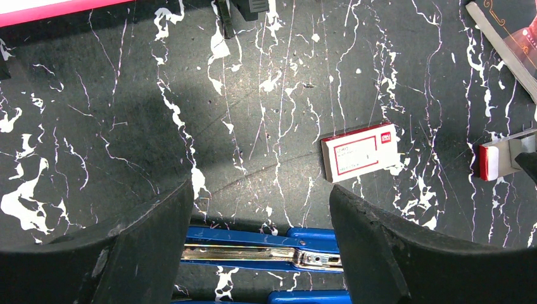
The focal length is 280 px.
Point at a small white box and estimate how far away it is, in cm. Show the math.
Position in the image: (358, 151)
Edge pixels: (323, 162), (396, 143)
Size in pixels = √((396 − 323)² + (162 − 143)²) = 75 px
Real size ≈ 7.1 cm
Distance from the camera = focal length × real size ÷ size in pixels = 280 × 7.1 ÷ 75 = 26.5 cm
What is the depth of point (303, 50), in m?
0.23
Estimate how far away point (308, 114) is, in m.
0.24
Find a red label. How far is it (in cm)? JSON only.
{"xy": [386, 135], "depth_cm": 24.6}
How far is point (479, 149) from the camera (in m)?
0.29
